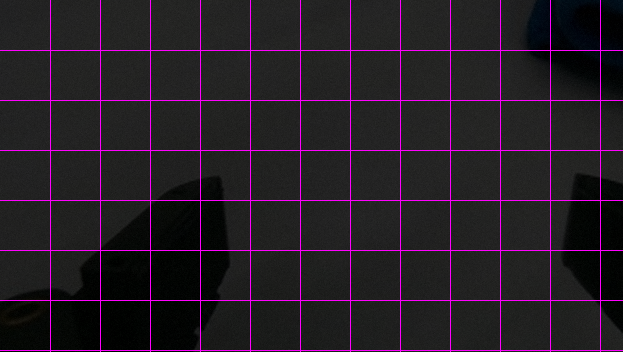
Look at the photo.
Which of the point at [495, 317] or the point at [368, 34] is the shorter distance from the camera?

The point at [495, 317]

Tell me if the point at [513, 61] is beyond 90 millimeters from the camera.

Yes

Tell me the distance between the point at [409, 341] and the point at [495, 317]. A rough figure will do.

About 27 millimeters

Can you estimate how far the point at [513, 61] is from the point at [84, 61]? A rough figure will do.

About 180 millimeters

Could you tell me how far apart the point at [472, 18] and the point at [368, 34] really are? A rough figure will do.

About 54 millimeters

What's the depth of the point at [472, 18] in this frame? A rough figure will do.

About 198 millimeters

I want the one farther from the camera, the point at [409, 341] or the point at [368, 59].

The point at [368, 59]

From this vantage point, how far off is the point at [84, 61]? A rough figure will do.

About 176 millimeters

